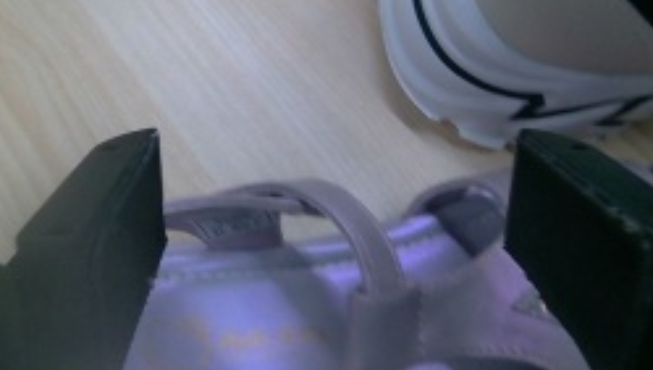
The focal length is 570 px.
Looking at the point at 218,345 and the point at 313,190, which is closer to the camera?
the point at 218,345

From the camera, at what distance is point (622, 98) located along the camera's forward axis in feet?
0.53

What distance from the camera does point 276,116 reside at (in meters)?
0.18

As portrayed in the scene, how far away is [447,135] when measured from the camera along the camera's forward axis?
0.19 meters

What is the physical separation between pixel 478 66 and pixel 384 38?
35 millimetres

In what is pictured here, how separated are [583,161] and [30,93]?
169 mm

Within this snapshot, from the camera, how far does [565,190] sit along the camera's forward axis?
85mm

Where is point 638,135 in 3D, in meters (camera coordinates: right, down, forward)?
(0.100, -0.017, 0.190)

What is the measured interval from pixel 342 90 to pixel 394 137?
2.3 cm

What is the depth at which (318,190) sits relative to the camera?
0.570ft

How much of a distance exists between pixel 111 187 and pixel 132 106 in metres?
0.11

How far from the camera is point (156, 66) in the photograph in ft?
0.61

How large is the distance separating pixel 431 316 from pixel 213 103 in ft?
0.31

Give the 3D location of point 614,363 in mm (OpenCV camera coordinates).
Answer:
(36, 22, 77)

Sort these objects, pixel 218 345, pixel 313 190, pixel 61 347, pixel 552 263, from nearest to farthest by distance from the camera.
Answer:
pixel 61 347 < pixel 552 263 < pixel 218 345 < pixel 313 190

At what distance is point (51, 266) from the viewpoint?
0.215 feet

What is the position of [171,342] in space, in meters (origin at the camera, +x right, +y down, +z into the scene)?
(-0.039, 0.039, 0.145)

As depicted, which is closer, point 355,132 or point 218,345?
point 218,345

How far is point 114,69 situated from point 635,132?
0.17 meters

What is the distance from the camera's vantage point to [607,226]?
76 millimetres

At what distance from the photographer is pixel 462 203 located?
6.23 inches

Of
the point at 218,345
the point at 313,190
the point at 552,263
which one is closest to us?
the point at 552,263
